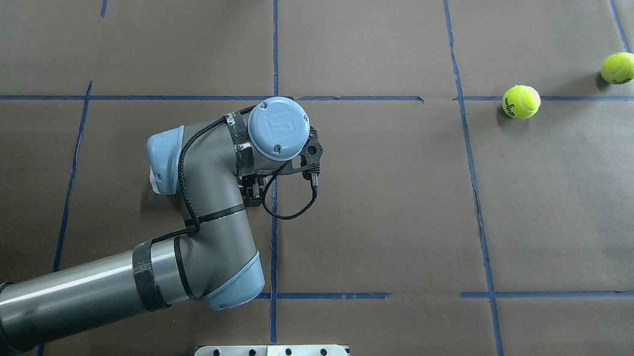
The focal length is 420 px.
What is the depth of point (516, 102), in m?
0.838
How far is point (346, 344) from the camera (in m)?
0.723
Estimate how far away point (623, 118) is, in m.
0.891
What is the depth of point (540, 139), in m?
0.865
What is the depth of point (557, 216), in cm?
81.3
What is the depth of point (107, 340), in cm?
73.0
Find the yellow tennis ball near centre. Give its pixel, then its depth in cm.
(519, 102), 83.6 cm
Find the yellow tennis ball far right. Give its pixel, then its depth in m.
(622, 67), 0.871 m
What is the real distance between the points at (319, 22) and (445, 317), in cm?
66.9
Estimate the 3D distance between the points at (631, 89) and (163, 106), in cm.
100.7
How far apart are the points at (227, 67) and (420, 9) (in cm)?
47.3
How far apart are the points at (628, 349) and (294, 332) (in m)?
0.585
